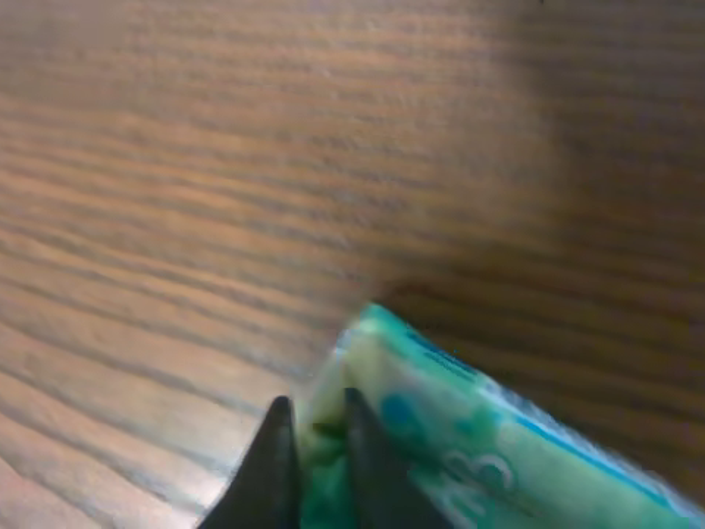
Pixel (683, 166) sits 4.4 inches from the camera.
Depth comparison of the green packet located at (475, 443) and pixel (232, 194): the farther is pixel (232, 194).
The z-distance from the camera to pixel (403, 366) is 3.7 inches.
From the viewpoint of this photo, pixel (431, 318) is 4.5 inches away.
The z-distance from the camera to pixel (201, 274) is 4.8 inches.
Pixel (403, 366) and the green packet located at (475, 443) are 0.7 inches apart.
